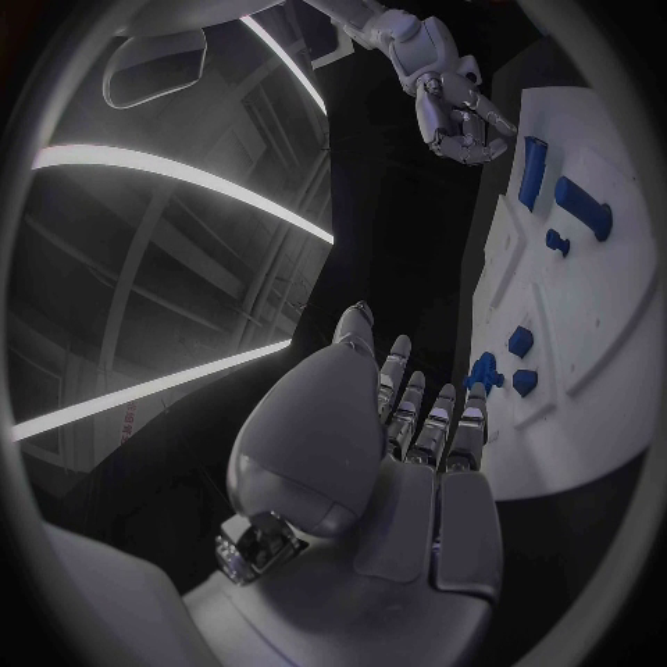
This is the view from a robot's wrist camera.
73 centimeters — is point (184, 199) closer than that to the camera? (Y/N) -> N
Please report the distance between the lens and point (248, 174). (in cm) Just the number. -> 194.4
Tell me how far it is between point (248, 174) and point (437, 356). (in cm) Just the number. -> 262.3
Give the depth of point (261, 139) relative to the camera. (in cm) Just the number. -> 187.3
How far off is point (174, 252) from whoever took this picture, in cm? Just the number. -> 148.0
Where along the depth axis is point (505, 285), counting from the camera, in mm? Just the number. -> 193
